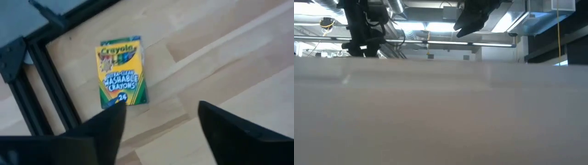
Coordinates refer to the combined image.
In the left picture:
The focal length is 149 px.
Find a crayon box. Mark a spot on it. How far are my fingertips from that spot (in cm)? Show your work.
Where the fingertips would meet: at (161, 110), depth ≈ 11.0 cm
Crayon box: at (120, 71), depth ≈ 22.5 cm
Ahead = object depth − fingertip depth = 22.5 − 11.0 = 11.5 cm
Right of the fingertips ≈ -5.2 cm
Down from the fingertips ≈ -3.8 cm
Total distance = √(ahead² + right² + down²) = √(11.5² + (-5.2)² + (-3.8)²) = 13.2 cm
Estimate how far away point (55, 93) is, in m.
0.246
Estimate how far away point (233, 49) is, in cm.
24.6
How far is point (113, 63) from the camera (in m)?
0.227
